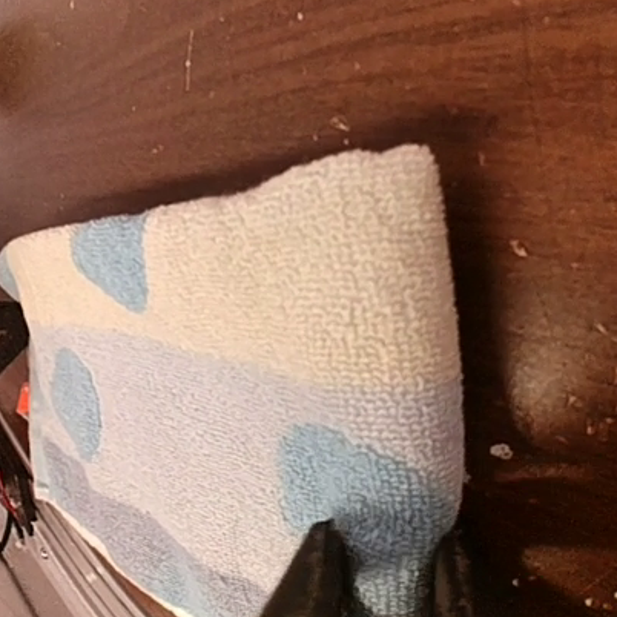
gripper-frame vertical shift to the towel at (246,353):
up: 29 mm
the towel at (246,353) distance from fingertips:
48 mm
